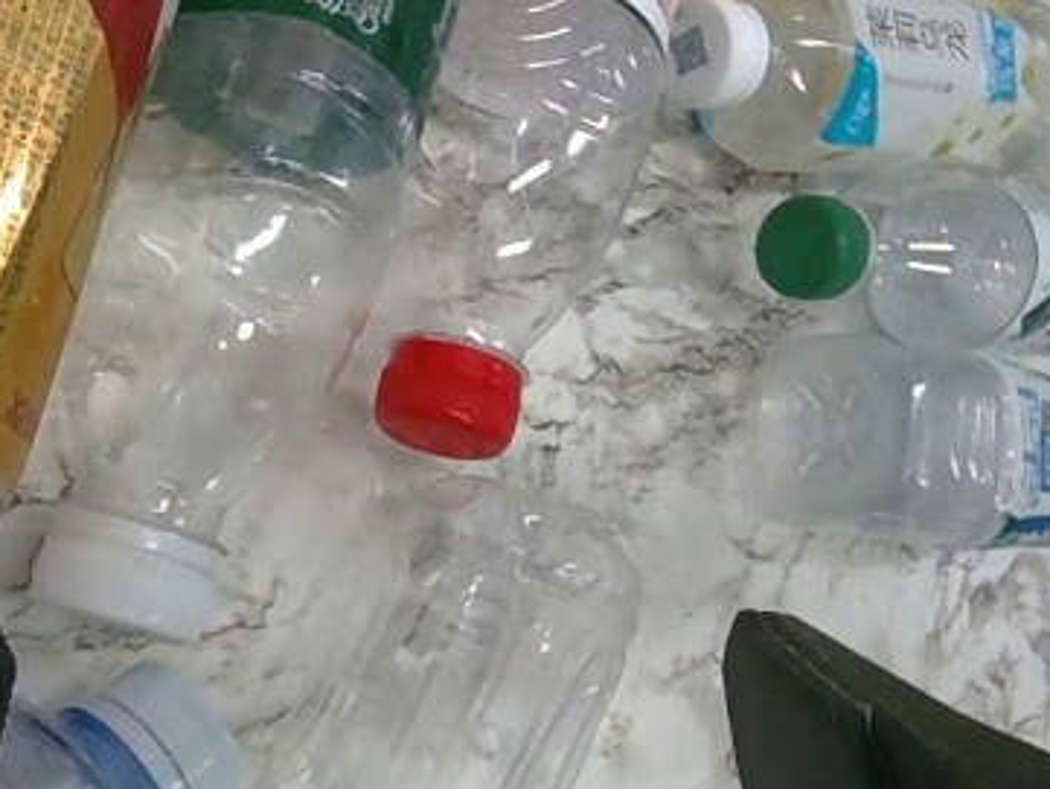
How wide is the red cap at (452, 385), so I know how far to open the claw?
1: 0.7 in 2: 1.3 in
2
